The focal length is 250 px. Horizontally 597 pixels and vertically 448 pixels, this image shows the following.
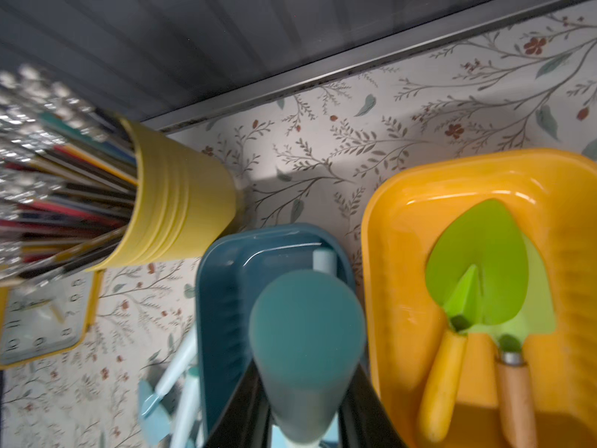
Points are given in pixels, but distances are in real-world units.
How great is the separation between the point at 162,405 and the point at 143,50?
43.7 centimetres

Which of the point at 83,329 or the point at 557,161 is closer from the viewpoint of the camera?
the point at 557,161

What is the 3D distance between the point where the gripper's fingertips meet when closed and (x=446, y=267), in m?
0.18

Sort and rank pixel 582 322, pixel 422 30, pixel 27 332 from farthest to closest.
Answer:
pixel 27 332
pixel 422 30
pixel 582 322

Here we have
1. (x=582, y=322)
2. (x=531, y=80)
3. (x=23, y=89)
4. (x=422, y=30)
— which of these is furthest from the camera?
(x=422, y=30)

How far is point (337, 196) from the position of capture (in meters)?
0.28

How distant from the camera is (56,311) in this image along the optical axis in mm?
375

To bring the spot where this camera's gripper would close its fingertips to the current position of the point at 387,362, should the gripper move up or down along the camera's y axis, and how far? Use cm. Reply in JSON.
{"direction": "down", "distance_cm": 6.8}

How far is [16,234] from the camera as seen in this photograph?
0.579 ft

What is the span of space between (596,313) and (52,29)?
1.910ft

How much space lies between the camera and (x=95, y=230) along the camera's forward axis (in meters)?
0.21

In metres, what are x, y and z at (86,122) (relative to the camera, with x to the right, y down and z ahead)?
(-0.130, -0.058, 0.158)

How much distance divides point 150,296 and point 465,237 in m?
0.41

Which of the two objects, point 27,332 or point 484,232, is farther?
point 27,332

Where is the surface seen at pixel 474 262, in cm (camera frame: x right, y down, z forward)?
(15.0, 3.1, 20.8)

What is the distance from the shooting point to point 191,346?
32.2cm

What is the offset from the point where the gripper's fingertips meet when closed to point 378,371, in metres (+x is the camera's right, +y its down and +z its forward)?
(0.058, 0.057, 0.098)

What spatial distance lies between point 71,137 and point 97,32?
0.22 metres

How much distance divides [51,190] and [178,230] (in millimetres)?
82

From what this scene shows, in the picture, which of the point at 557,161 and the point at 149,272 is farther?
the point at 149,272

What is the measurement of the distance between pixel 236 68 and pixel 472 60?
0.936 feet

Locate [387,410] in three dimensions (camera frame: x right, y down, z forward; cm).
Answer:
(2.4, 4.6, 6.7)

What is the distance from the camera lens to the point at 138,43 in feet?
1.03

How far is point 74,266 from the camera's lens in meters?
0.18

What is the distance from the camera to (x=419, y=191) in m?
0.24

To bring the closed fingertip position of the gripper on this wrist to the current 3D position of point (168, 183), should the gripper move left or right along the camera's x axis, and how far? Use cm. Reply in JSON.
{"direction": "left", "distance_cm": 10.3}

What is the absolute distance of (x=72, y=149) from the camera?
0.562ft
